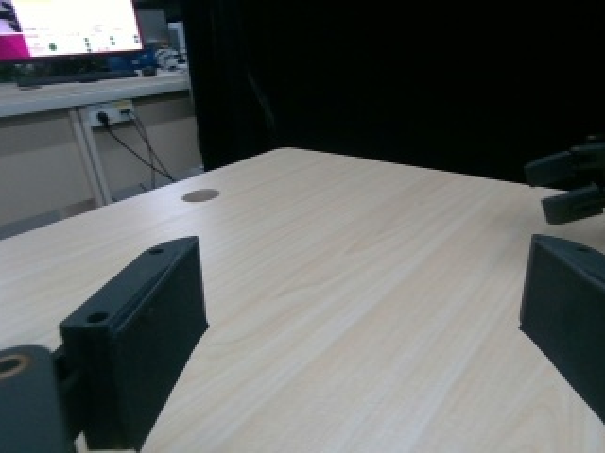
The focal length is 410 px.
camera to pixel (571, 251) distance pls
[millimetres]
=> roughly 83 mm
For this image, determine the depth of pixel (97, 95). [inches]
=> roughly 62.0 in
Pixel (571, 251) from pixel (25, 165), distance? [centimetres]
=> roughly 177.2 cm
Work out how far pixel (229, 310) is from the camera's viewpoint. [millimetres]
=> roughly 321 mm
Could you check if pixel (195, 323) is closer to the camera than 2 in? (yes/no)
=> no
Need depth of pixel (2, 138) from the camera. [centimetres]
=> roughly 144.0 cm
